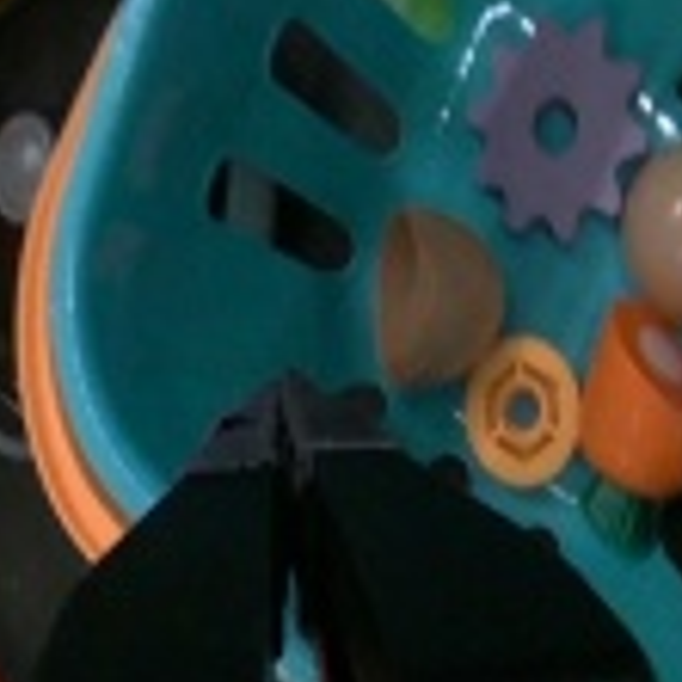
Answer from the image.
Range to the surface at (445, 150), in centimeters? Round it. 32 cm
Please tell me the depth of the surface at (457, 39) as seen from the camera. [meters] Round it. 0.32 m
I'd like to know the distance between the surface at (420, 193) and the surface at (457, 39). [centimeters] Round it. 4 cm
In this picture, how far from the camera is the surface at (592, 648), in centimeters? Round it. 8 cm
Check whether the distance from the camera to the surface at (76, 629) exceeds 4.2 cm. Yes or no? Yes
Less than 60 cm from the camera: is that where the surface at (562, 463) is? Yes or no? Yes
